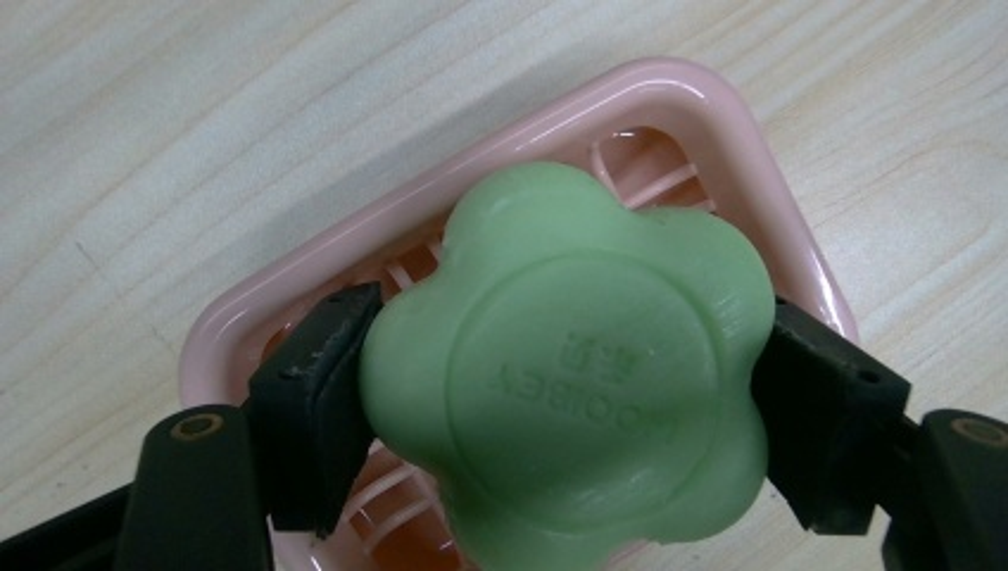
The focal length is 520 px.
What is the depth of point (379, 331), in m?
0.075
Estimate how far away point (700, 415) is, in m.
0.071
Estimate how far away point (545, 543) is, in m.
0.071
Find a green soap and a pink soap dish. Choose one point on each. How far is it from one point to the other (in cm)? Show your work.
Green soap: pixel (557, 362), depth ≈ 6.9 cm
Pink soap dish: pixel (652, 127), depth ≈ 11.4 cm
Difference in the image plane ≈ 5.2 cm
Depth difference = 11.4 - 6.9 = 4.5 cm
Total distance = sqrt(difference in the image plane^2 + depth difference^2) = sqrt(5.2^2 + 4.5^2) = 6.9 cm
